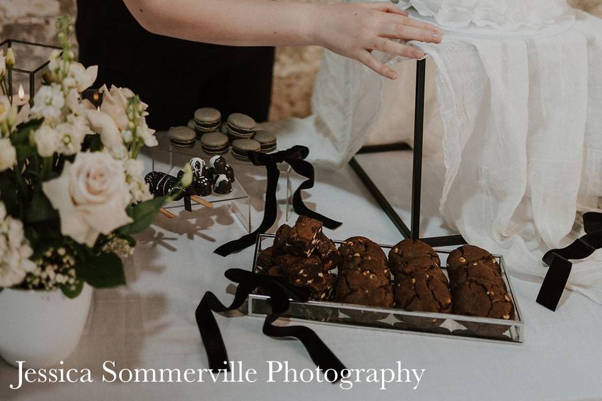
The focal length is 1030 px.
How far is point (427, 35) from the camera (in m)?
1.425
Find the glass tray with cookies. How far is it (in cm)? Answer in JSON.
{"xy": [389, 286], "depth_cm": 134.2}
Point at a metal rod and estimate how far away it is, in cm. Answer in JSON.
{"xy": [418, 148], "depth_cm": 148.9}
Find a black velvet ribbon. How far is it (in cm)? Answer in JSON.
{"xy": [269, 329], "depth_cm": 132.0}
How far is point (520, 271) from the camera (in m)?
1.485
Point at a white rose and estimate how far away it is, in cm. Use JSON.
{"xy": [89, 197], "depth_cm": 104.5}
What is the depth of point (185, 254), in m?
1.497
